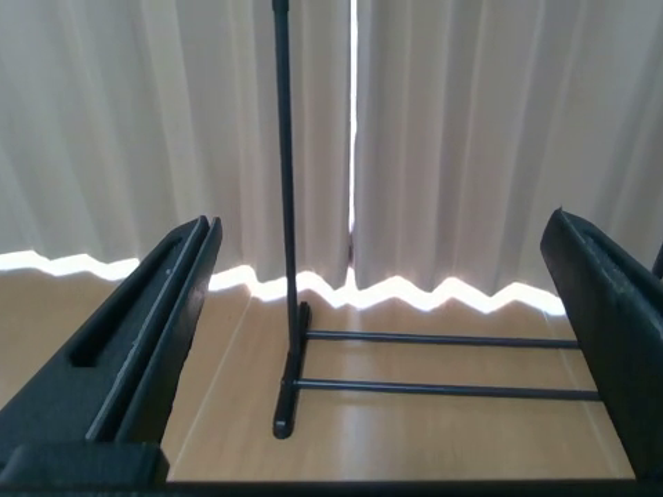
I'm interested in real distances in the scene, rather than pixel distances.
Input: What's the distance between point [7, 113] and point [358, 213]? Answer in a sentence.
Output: A string stretched from point [7, 113] to point [358, 213] would measure 94.8 cm.
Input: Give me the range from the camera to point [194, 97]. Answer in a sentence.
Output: The distance from the camera to point [194, 97] is 107.9 cm.
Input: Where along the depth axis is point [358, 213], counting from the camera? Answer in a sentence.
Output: The distance between the lens and point [358, 213] is 117.8 cm.
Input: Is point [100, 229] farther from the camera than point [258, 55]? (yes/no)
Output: Yes
